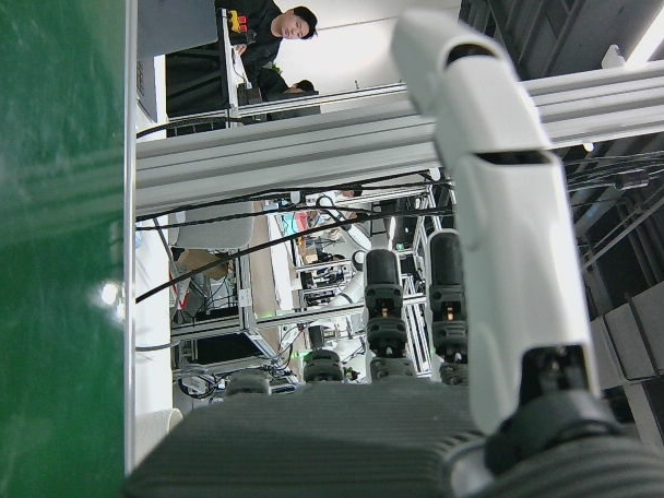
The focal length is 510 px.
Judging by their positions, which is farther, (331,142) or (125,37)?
(331,142)

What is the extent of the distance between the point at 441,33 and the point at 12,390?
0.163 m

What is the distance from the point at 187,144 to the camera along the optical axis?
1.501 ft

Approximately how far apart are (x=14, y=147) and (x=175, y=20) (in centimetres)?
100.0

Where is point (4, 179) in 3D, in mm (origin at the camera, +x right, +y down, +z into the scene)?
(-110, -23, 171)

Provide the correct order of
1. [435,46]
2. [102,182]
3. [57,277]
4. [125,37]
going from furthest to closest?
[125,37], [102,182], [57,277], [435,46]

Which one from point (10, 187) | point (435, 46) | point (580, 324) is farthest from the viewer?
point (10, 187)

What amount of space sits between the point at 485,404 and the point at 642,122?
0.460 meters

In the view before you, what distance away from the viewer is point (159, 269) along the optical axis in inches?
44.85

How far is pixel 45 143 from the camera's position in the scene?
201 mm

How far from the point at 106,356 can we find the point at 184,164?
25.1cm

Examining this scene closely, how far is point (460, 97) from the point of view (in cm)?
9.2

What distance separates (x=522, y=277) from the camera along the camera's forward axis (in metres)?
0.079

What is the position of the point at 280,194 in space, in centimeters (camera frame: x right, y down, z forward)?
(-5.1, -5.3, 50.0)

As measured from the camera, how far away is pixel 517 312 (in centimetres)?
7.8

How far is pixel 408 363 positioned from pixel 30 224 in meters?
0.150

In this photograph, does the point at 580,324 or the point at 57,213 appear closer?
the point at 580,324

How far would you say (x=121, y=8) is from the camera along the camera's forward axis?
329 millimetres

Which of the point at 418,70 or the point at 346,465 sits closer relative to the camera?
the point at 346,465

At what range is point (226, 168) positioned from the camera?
1.472 feet

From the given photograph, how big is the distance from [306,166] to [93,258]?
24.3 cm

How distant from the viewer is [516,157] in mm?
86

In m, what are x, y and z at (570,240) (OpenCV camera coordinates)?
(0.039, -0.001, 0.082)
